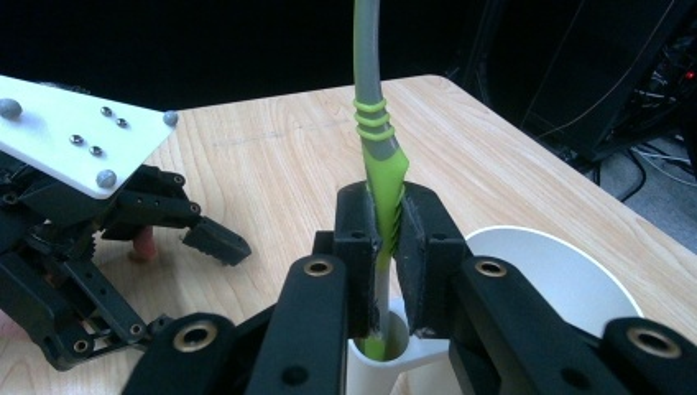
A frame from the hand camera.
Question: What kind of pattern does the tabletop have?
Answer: The tabletop has a light wood-grain pattern.

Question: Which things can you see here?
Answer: I can see two black grippers, a green and grey toothbrush-like item, a small white holder, a round white container, a wooden table and some cables.

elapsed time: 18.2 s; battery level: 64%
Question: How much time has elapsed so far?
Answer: 18.2 s

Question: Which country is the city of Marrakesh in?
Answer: Marrakesh is in Morocco.

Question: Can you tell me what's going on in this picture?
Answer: A black gripper holds a green and grey toothbrush-like item at a small white holder on a wooden table, with another black gripper off to the left.

Question: camera to the white cup located at (561, 274) distance pls
Answer: Around 16.5 centimetres

